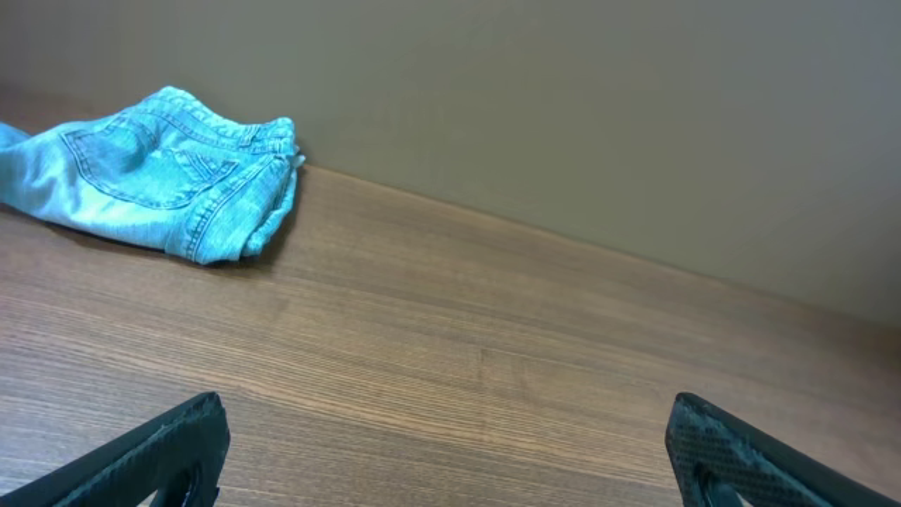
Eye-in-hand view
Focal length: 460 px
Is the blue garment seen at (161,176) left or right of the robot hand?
Left
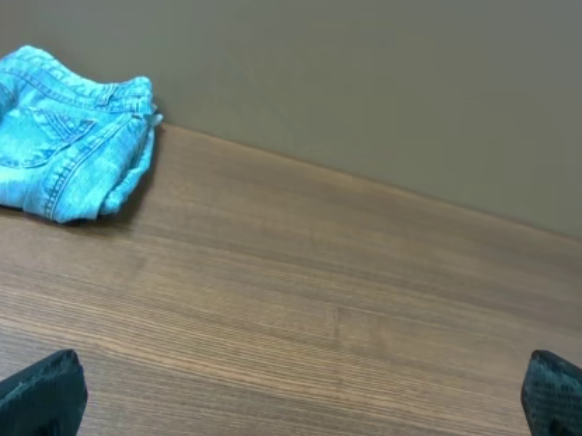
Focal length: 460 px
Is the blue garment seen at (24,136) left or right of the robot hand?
Left
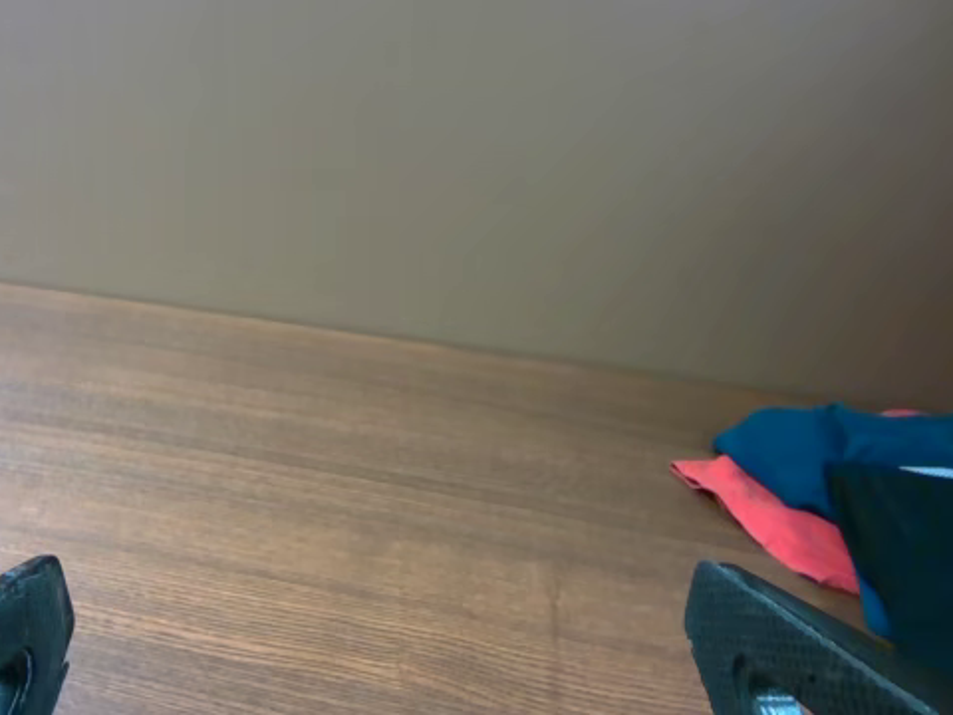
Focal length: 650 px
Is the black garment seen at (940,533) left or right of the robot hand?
Right
